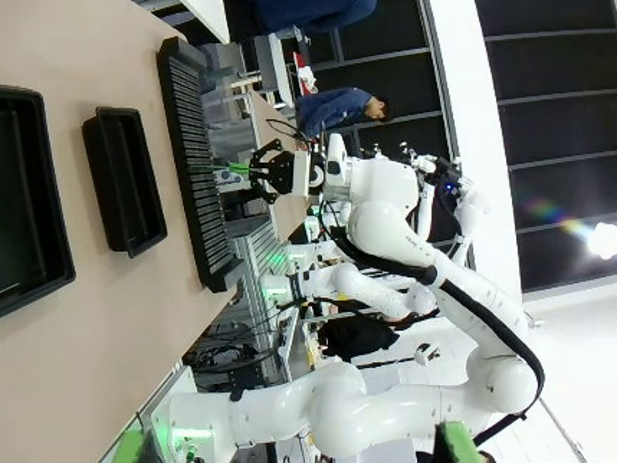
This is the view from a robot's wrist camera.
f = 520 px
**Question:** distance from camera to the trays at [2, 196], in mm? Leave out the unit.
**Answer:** 412

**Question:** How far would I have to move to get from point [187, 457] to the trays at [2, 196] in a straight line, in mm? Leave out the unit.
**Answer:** 708

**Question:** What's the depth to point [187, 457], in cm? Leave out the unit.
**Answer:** 93.3

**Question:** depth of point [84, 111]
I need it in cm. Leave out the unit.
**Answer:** 59.5

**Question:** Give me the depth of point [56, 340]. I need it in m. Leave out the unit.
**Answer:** 0.461

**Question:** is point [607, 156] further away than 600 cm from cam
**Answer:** No

